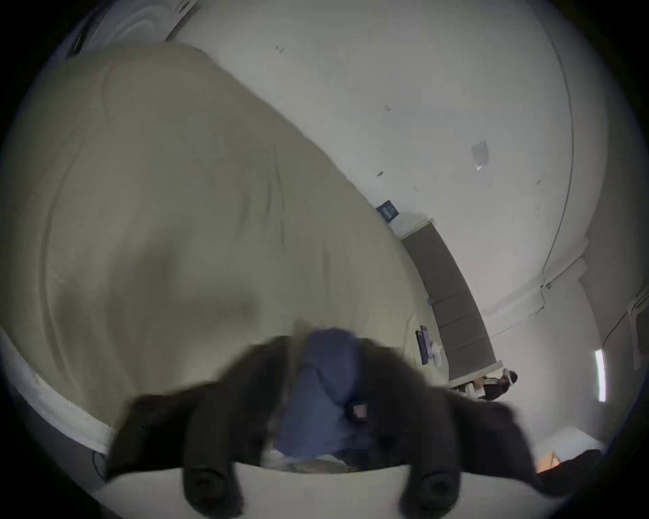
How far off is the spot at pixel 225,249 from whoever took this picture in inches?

8.4 in

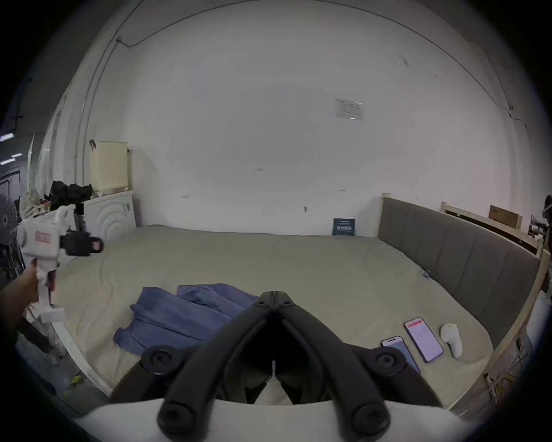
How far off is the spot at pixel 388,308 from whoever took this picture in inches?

16.2 in

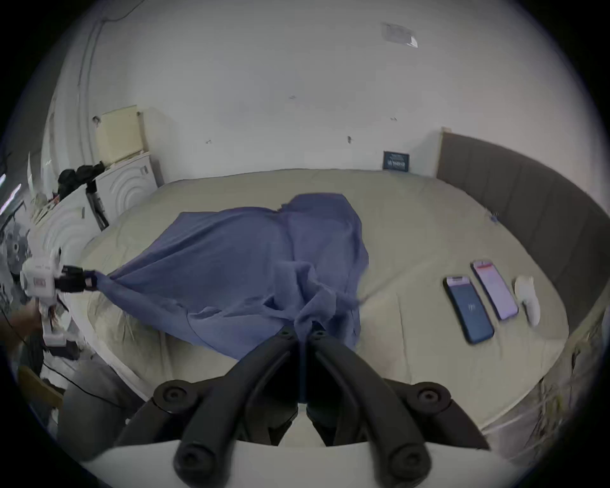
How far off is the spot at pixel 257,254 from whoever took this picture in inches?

14.3 in

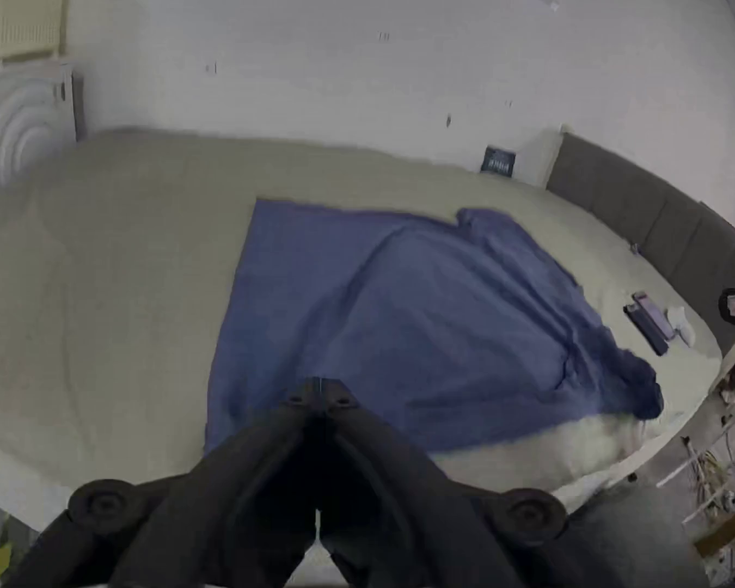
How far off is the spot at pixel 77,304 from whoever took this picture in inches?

10.1 in

